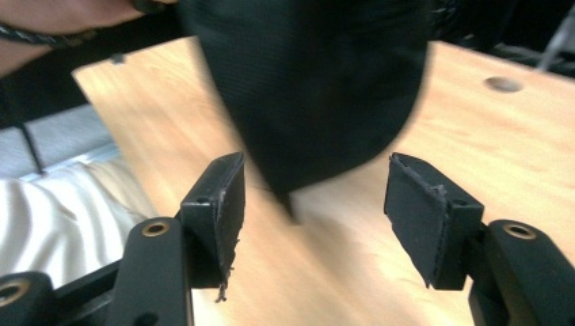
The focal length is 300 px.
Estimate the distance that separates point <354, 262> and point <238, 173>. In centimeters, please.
Around 19.8 centimetres
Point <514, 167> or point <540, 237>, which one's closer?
Point <540, 237>
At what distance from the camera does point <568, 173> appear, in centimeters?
Around 32.1 centimetres
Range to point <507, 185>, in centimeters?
Around 31.1 centimetres
